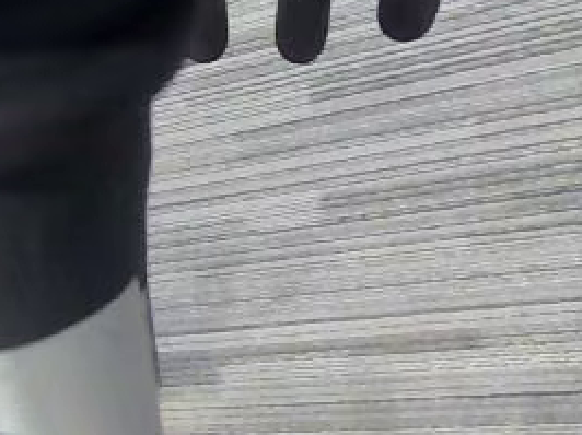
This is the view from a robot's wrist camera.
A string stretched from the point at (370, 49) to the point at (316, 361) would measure 30.1 cm.
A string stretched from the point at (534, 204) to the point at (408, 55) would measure 17.8 cm.
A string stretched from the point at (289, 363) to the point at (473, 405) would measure 15.7 cm.
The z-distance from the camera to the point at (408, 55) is 63.6 cm.
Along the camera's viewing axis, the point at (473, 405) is 55.8 cm out.
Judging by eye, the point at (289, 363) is 60.7 cm from the camera.
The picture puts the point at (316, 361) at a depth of 60.1 cm.
